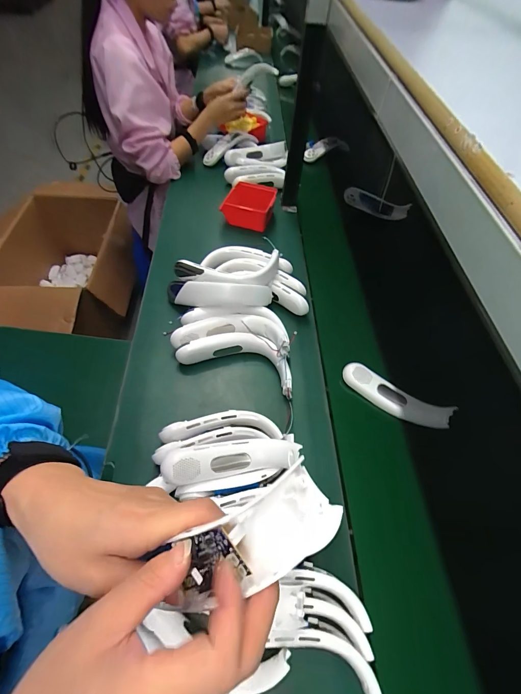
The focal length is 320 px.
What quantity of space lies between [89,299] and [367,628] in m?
1.348

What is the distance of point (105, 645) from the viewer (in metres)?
0.152

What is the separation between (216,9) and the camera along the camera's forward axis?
4.978 feet

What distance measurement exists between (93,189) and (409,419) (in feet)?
5.050

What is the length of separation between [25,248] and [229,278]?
1.565 metres

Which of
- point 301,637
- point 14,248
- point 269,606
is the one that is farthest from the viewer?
point 14,248

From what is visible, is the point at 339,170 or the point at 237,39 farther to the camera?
the point at 237,39

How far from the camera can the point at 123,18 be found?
2.587 ft

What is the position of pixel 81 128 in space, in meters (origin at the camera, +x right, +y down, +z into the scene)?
(-0.619, -0.759, 1.102)

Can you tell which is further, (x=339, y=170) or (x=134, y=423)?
(x=339, y=170)

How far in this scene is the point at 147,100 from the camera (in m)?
0.813

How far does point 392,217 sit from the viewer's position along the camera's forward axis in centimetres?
95.7

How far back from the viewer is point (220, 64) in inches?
57.99

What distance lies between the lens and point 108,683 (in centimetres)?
13.8

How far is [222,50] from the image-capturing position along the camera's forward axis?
1506 mm

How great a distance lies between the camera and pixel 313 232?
1129 millimetres

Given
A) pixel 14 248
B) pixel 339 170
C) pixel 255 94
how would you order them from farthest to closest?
pixel 14 248 → pixel 255 94 → pixel 339 170

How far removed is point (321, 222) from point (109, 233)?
91.1cm

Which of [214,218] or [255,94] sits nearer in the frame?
[214,218]

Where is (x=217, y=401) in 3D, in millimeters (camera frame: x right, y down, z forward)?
(-80, 102, 595)

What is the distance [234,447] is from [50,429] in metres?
0.266

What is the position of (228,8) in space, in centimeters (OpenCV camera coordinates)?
(-14.7, -155.9, 146.3)

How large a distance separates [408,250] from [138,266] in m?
1.046
